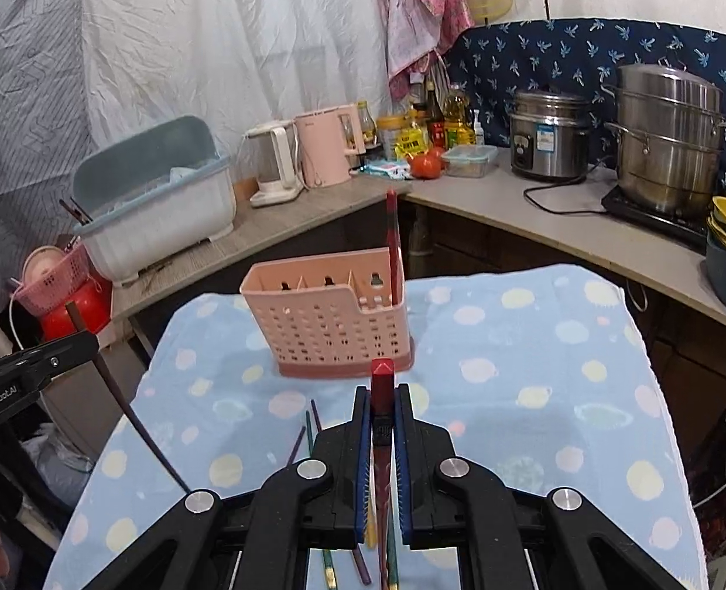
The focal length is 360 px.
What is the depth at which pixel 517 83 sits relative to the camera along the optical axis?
108.3 cm

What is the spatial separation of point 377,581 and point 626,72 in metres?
0.95

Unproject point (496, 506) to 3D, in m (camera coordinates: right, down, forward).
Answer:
(0.025, 0.040, 0.058)

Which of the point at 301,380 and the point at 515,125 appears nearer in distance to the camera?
the point at 301,380

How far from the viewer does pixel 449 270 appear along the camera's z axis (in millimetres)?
1141

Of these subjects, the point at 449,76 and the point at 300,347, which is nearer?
the point at 300,347

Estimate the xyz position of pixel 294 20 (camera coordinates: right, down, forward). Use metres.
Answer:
(-0.240, -0.907, 0.935)

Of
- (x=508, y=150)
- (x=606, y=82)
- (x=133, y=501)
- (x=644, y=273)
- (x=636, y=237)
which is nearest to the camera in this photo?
(x=133, y=501)

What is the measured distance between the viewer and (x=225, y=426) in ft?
1.39

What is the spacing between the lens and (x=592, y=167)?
3.353 ft

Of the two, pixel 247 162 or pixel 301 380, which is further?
pixel 247 162

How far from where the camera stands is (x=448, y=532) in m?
0.06

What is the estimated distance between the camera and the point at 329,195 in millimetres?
960

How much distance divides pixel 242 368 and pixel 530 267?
69.4 centimetres

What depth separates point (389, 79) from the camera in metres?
1.20

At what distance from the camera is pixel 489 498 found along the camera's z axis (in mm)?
60

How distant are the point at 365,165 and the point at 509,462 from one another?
1.04 metres

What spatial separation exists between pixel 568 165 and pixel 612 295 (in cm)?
57.1

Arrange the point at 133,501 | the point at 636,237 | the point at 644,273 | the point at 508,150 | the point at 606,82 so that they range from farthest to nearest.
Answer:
the point at 508,150
the point at 606,82
the point at 636,237
the point at 644,273
the point at 133,501

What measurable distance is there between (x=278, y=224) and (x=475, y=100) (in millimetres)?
1029

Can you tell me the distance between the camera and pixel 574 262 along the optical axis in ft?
2.15

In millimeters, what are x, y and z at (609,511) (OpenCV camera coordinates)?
(224, 198, 231)

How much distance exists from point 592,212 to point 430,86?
0.77 metres
